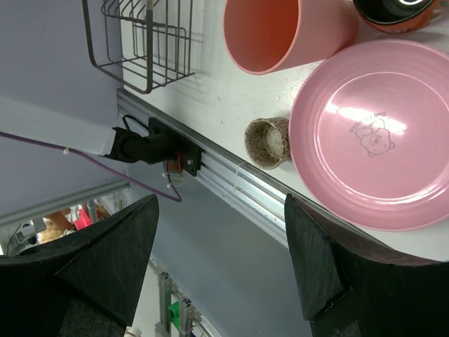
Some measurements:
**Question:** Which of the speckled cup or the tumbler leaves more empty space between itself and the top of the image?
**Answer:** the speckled cup

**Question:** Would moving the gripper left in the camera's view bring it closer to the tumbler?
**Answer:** no

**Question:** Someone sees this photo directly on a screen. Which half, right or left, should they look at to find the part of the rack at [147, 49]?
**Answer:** left

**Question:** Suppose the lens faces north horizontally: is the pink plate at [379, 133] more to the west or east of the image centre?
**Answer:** east

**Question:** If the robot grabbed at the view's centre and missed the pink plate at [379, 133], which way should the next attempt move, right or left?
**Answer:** right

